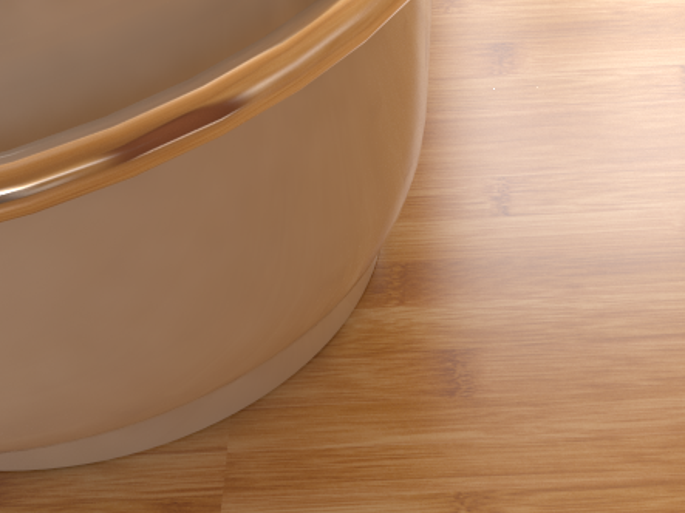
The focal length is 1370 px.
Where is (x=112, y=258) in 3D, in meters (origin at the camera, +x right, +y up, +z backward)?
(-0.17, 0.00, -1.02)

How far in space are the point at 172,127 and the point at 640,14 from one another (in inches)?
43.4

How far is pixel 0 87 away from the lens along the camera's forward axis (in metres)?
0.88

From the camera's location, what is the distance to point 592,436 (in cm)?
136

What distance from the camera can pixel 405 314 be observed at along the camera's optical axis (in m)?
1.50

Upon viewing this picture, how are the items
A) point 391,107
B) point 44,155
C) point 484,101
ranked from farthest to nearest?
point 484,101 > point 391,107 > point 44,155

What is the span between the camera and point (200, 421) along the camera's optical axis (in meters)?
1.40

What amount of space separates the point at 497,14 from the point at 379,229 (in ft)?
2.22

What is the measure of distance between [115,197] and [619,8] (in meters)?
1.05

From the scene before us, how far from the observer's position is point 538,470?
1.34 meters

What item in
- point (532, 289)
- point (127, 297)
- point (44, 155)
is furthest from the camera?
point (532, 289)

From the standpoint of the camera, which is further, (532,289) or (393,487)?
(532,289)

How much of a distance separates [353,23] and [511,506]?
1.88ft

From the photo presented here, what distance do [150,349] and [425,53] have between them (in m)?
0.38

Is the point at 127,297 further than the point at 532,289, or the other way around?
the point at 532,289

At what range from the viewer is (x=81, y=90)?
35.7 inches

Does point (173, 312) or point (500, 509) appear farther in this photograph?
point (500, 509)

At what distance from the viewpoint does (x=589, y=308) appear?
58.2 inches

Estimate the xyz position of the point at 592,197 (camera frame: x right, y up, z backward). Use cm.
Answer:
(29, 7, -159)

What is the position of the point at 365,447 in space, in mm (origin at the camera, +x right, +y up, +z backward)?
(23, -193, -1380)

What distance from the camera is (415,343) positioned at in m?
1.47

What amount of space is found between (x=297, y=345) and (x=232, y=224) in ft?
1.27

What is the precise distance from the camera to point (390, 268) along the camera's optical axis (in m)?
1.55
